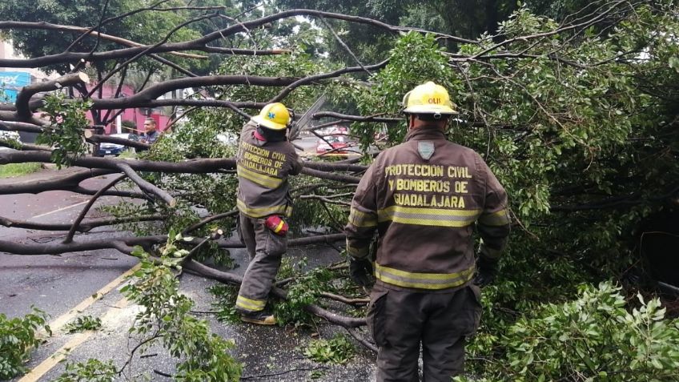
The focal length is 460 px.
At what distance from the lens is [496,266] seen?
2547 mm

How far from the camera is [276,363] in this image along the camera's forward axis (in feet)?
9.97

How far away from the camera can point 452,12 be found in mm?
10703

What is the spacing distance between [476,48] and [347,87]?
1578mm

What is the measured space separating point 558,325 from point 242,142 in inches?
105

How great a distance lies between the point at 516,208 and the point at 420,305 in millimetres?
1296

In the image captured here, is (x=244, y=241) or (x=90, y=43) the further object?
(x=90, y=43)

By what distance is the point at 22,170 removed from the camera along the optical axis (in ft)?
42.2

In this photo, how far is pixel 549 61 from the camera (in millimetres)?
3377

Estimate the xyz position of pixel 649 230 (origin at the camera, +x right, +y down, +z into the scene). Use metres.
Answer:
(2.73, 0.35, 4.05)

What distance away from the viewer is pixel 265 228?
3.68 m

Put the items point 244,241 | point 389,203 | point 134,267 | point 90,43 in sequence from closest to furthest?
point 389,203 < point 244,241 < point 134,267 < point 90,43

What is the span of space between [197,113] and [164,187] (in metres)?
0.99

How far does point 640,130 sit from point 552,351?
104 inches

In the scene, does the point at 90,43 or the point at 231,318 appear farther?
the point at 90,43

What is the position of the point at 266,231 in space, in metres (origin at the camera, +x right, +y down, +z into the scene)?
(-0.59, 0.32, 3.68)

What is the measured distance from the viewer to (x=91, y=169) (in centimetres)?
493

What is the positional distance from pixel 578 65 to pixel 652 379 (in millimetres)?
2427

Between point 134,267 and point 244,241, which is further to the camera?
point 134,267

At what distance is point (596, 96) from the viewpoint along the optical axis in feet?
11.0

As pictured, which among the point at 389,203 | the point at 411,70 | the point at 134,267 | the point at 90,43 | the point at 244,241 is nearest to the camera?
the point at 389,203

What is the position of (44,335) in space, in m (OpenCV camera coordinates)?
(-2.15, 1.05, 3.35)

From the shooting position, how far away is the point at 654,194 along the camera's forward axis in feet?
12.1
